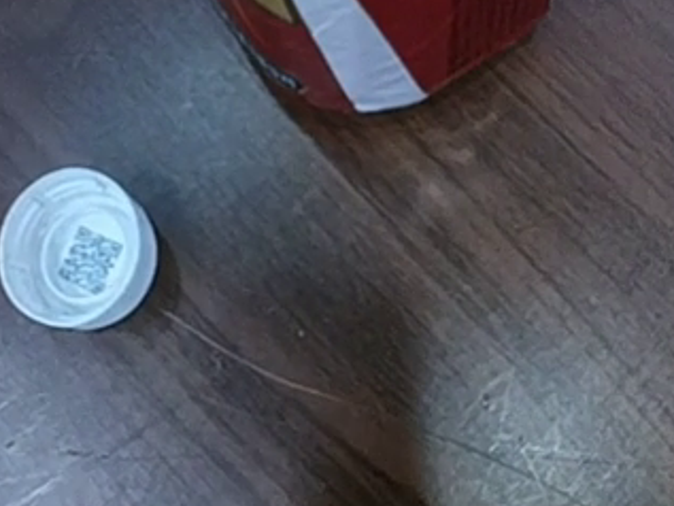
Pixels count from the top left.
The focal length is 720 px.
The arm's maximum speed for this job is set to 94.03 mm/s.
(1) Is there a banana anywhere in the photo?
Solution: No, there is no banana in the photo.
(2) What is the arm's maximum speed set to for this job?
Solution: 94.03 mm/s
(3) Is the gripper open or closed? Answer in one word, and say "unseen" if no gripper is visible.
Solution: Unseen
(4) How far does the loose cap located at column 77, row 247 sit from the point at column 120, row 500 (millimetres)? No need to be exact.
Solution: 50
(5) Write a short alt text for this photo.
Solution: White cap and red package on dark wood
